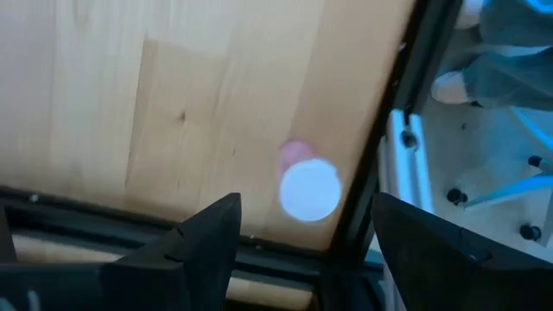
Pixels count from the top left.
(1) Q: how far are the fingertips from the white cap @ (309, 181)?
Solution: Distance is 0.015 meters.
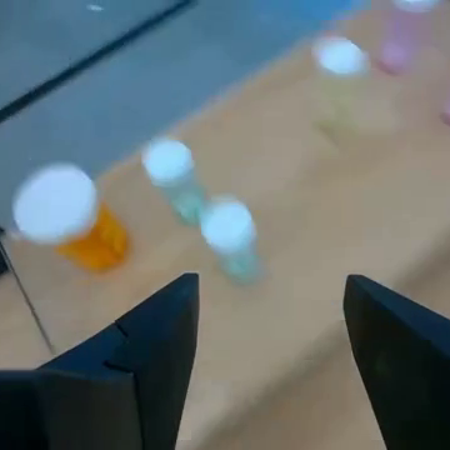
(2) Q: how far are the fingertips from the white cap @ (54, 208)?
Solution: Distance is 0.156 meters.
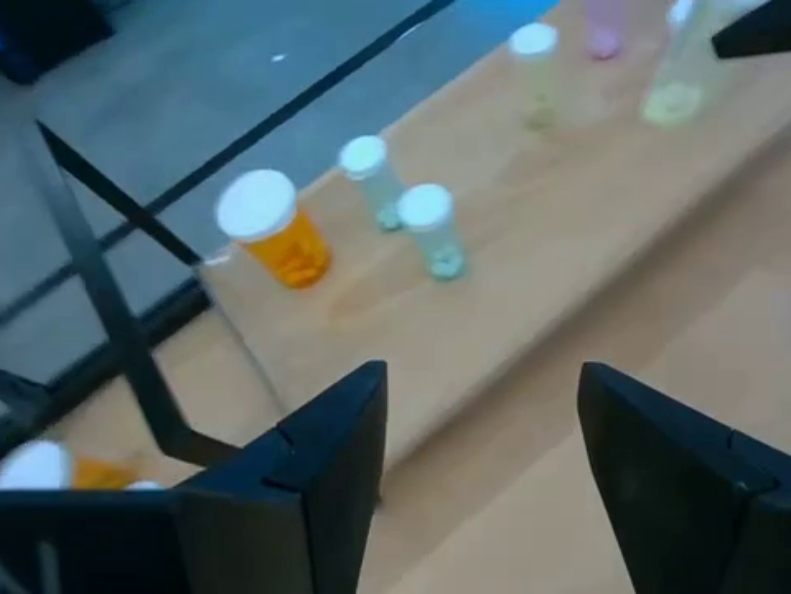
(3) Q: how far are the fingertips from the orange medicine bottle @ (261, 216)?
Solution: Distance is 0.217 meters.
